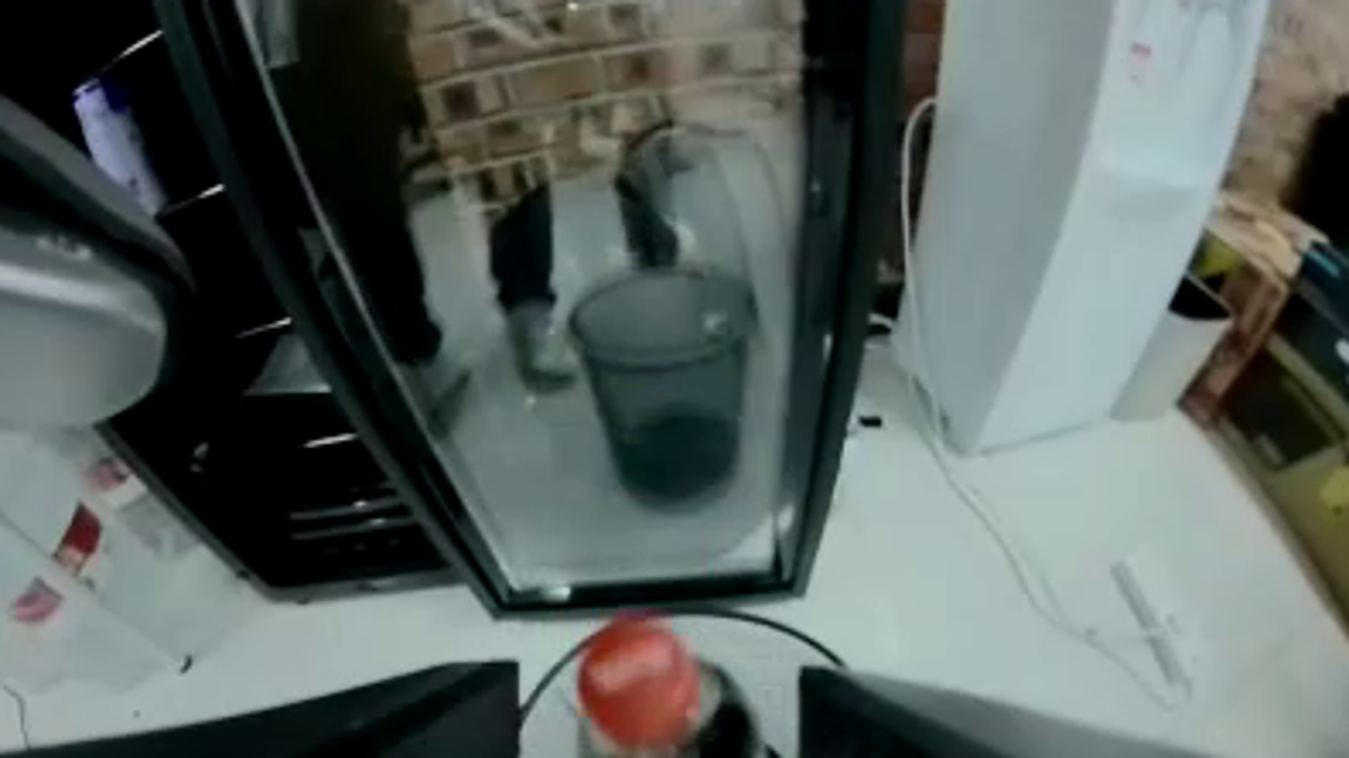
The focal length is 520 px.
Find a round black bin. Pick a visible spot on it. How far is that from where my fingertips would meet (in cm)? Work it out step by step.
Where the fingertips would meet: pixel (618, 669), depth ≈ 10.7 cm
Round black bin: pixel (664, 336), depth ≈ 36.3 cm
Forward = object depth − fingertip depth = 36.3 − 10.7 = 25.6 cm
Right of the fingertips ≈ 1.7 cm
Down from the fingertips ≈ -11.7 cm
Distance = √(forward² + right² + down²) = √(25.6² + 1.7² + (-11.7)²) = 28.2 cm
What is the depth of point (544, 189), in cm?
28.7
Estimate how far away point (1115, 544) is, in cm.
56.9
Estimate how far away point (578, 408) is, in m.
0.403
